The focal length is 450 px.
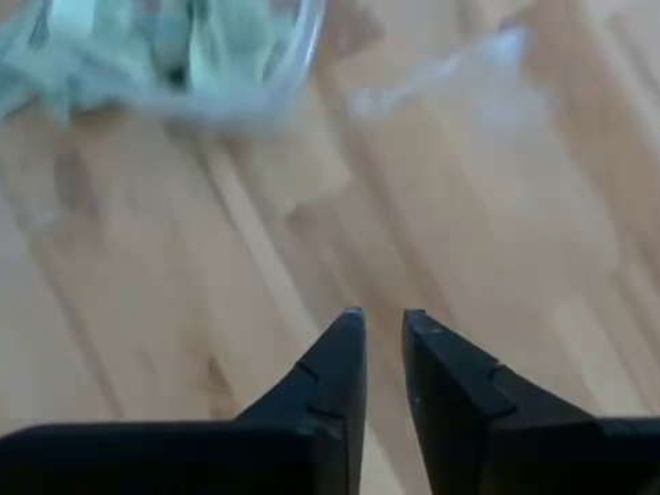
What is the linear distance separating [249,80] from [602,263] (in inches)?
6.35

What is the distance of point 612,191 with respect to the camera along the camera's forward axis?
0.185 meters

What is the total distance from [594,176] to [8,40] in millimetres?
260

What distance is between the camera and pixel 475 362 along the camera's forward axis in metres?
0.076

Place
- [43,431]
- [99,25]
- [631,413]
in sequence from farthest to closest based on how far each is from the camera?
[99,25] → [631,413] → [43,431]

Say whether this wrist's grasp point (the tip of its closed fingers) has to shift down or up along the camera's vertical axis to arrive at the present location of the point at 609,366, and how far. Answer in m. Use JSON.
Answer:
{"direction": "down", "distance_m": 0.031}

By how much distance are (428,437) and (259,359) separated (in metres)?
0.116

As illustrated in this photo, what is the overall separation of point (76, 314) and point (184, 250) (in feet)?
0.179

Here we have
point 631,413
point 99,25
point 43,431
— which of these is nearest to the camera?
point 43,431

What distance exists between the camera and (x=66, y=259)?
198 mm

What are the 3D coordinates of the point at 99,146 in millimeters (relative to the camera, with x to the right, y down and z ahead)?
(-102, -45, 201)

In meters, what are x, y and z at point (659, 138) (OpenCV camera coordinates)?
(0.142, -0.047, 0.185)

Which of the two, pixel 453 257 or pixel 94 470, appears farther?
pixel 453 257

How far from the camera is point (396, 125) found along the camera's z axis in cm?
19.3

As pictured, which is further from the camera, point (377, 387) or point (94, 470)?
point (377, 387)

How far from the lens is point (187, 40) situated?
198 mm

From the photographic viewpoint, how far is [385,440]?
0.600 ft

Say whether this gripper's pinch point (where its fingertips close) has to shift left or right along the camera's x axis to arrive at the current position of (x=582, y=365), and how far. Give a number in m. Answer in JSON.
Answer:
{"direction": "right", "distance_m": 0.090}

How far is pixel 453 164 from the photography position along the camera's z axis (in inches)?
7.50

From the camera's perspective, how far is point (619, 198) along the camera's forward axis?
7.25 inches

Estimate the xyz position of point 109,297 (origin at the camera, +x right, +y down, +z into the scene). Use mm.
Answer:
(-95, 22, 195)

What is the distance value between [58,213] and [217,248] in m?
0.073

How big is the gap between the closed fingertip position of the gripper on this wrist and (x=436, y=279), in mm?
84

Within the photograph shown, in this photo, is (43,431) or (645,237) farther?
(645,237)

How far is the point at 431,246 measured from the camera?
7.41 inches

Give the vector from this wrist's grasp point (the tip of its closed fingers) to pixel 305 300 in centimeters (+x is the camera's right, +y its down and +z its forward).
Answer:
(-2.5, 0.4, 8.1)
